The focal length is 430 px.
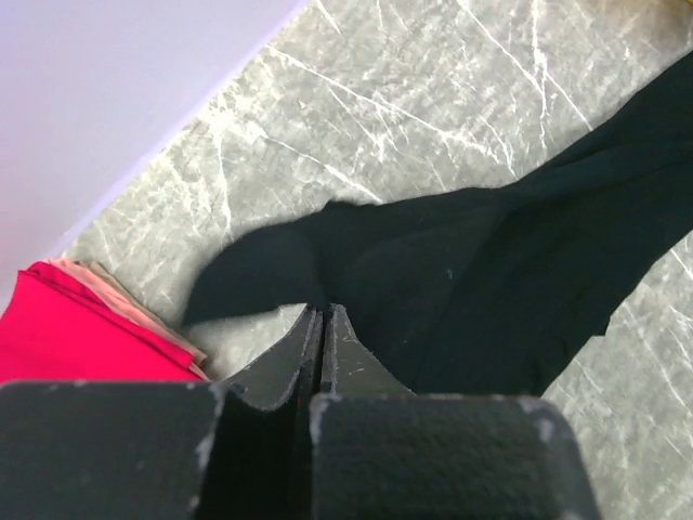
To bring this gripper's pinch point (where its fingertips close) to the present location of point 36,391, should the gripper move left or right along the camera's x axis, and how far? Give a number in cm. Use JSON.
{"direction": "left", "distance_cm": 1.9}

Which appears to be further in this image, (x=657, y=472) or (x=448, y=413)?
(x=657, y=472)

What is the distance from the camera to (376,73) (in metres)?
0.515

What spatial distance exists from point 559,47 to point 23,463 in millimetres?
621

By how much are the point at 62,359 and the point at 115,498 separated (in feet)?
1.501

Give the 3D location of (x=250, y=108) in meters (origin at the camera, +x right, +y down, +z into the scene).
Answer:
(-0.115, -0.188, 0.516)

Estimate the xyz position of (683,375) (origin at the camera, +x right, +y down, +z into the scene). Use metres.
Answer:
(0.350, 0.116, 0.433)

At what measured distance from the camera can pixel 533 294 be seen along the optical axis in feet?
1.432

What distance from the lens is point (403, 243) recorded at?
450mm

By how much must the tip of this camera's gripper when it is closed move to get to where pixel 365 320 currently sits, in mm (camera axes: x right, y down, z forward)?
(27, 41, 286)

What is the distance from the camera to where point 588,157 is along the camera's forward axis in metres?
0.463

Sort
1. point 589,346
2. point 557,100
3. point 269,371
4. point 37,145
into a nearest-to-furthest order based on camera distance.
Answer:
point 269,371, point 37,145, point 589,346, point 557,100

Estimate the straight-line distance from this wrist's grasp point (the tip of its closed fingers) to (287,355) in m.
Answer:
0.055

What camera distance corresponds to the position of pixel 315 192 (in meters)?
0.492

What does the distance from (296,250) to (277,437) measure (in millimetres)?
427

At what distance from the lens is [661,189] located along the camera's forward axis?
0.454 metres

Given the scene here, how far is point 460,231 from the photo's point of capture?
17.63 inches

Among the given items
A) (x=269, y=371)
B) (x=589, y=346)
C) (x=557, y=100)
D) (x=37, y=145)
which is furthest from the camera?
(x=557, y=100)

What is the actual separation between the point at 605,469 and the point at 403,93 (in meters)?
0.462

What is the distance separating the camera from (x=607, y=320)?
446mm

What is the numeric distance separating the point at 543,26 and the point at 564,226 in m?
0.261

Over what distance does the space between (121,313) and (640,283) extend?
1.800 ft

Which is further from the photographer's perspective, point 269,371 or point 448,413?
point 269,371

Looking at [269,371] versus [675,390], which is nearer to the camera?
[269,371]

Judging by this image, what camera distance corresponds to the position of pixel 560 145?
48.6cm

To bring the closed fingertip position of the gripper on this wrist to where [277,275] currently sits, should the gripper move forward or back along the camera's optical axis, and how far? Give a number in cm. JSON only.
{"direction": "forward", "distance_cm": 32.1}

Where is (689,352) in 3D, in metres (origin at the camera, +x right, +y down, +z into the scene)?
(0.359, 0.094, 0.437)
